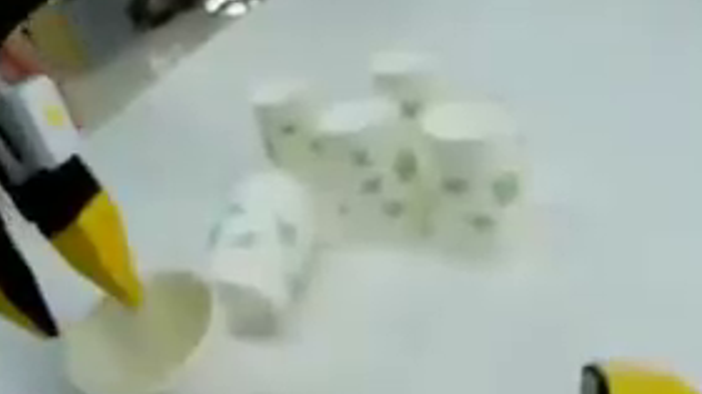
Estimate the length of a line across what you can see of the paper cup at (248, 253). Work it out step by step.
Actual span: about 6.2 cm
Opposite edges: (209, 253), (314, 253)
Span in the image = 314 - 209 = 105 px
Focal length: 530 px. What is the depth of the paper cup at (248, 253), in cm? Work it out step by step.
Distance from the camera = focal length * actual span / span in the image = 530 * 6.2 / 105 = 31.3 cm
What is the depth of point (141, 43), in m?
5.136
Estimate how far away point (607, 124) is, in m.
0.342
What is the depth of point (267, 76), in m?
0.696
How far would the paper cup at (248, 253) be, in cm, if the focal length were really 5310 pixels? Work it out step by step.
Distance from the camera = focal length * actual span / span in the image = 5310 * 6.2 / 105 = 313.5 cm
